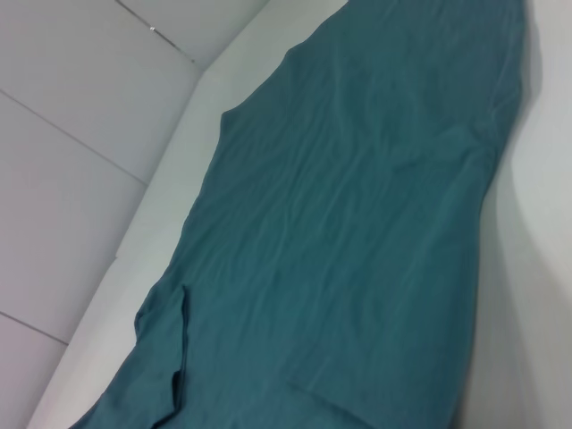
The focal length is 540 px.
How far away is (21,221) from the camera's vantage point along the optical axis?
103.8 cm

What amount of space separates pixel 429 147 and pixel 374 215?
6.2 cm

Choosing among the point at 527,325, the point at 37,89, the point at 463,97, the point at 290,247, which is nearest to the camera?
the point at 527,325

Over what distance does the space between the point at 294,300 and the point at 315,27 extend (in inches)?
20.49

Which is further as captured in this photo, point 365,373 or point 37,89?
point 37,89

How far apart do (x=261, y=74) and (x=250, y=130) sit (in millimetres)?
174

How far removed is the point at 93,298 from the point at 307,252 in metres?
0.762

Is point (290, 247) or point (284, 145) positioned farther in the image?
point (284, 145)

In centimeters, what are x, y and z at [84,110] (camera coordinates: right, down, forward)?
(-45.3, -23.2, 119.8)

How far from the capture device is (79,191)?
3.724 feet

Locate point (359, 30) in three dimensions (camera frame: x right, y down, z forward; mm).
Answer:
(81, -219, 644)

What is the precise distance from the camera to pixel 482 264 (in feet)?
1.013

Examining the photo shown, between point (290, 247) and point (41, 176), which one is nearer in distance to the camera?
point (290, 247)

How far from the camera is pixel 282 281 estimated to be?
0.455m

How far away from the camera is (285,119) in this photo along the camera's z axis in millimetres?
693

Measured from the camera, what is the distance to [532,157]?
0.320 metres

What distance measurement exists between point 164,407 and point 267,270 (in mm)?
159

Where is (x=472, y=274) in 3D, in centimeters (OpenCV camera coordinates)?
(10.2, 3.3, 30.6)

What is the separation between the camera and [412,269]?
331mm

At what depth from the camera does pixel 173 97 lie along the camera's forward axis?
1364 millimetres

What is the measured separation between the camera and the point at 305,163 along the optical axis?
1.835 ft

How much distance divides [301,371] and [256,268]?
0.167m

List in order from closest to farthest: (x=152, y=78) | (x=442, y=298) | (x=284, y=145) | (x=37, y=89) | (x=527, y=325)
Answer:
(x=527, y=325), (x=442, y=298), (x=284, y=145), (x=37, y=89), (x=152, y=78)
